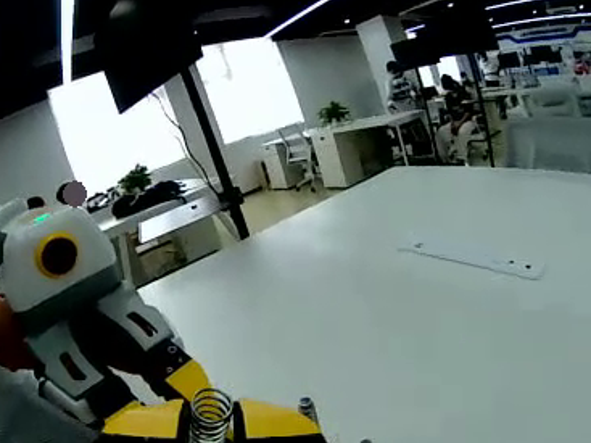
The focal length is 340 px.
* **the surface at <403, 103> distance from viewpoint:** 411.8 cm
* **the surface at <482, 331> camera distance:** 37.1 cm
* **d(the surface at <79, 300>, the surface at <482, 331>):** 43.1 cm
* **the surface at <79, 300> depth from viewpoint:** 17.2 cm
